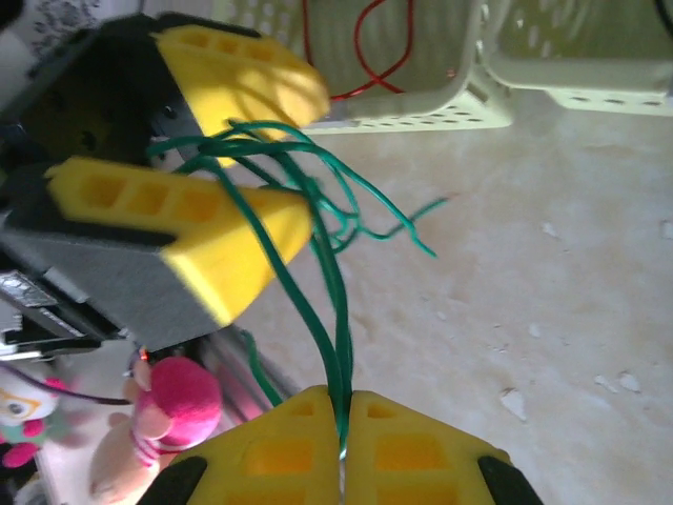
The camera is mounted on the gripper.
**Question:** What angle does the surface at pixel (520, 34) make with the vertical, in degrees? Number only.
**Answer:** 5

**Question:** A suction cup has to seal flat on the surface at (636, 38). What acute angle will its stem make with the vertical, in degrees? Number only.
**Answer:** 0

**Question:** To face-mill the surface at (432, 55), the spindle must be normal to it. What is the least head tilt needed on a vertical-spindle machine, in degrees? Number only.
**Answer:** 0

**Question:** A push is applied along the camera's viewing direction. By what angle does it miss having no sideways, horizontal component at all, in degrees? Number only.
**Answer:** 41

